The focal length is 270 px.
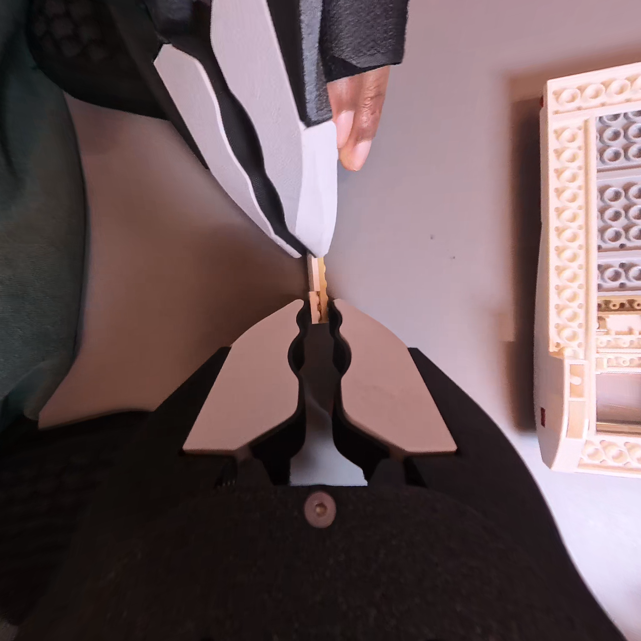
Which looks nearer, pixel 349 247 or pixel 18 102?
pixel 349 247

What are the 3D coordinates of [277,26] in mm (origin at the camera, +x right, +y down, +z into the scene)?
(-11, -77, 71)

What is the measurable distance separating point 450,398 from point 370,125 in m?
0.10

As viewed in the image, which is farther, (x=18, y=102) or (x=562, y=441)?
(x=18, y=102)

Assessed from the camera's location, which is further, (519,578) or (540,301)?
(540,301)

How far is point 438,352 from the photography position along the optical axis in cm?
13.6

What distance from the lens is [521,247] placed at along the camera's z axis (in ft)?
0.41

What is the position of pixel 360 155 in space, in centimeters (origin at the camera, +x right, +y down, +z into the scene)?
(1.7, -6.9, 11.3)

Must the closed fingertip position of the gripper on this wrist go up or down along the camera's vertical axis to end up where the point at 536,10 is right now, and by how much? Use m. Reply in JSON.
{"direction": "up", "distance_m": 0.133}

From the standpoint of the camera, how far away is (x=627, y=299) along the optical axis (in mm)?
108

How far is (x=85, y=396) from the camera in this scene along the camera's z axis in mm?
188

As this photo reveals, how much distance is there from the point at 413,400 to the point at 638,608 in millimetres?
161

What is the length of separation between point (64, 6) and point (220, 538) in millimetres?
285

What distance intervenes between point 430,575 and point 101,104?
27.7cm

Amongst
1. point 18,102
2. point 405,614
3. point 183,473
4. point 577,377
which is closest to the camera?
point 405,614

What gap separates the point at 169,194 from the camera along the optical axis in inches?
6.67

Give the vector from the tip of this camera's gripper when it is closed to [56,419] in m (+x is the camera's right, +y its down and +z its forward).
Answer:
(-0.190, 0.080, 0.050)

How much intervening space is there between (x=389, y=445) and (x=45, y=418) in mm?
258

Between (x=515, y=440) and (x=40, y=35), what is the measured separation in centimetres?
35.4

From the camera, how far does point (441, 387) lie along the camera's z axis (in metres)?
0.08

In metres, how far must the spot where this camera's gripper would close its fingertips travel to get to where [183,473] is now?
0.10

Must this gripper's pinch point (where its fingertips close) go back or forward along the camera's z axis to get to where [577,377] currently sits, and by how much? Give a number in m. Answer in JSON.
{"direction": "back", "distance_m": 0.042}

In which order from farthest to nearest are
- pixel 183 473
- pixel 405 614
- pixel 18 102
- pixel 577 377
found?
1. pixel 18 102
2. pixel 577 377
3. pixel 183 473
4. pixel 405 614

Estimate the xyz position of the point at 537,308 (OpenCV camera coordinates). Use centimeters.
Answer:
(9.7, -0.5, 12.0)

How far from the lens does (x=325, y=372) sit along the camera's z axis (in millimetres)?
149

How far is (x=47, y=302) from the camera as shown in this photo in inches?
6.48

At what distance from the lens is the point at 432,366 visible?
3.45 inches
